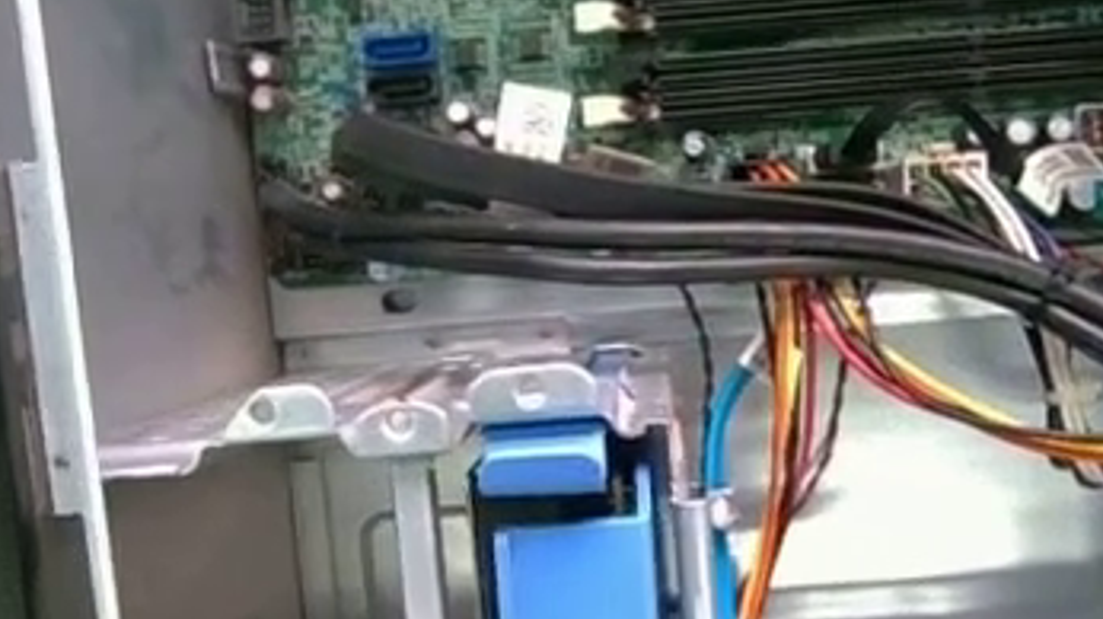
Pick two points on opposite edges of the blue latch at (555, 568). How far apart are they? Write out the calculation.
Actual size ≈ 2.2 cm
Endpoints: (492, 573), (657, 562)
Apparent size = √((657 − 492)² + (573 − 562)²) = 165 px
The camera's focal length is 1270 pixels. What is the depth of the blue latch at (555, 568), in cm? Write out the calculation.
Depth = focal length × actual size / apparent size = 1270 × 2.2 / 165 = 16.9 cm
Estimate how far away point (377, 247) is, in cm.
25.1
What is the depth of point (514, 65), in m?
0.299
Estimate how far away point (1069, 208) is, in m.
0.297
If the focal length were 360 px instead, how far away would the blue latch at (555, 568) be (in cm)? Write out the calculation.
Depth = focal length × actual size / apparent size = 360 × 2.2 / 165 = 4.8 cm
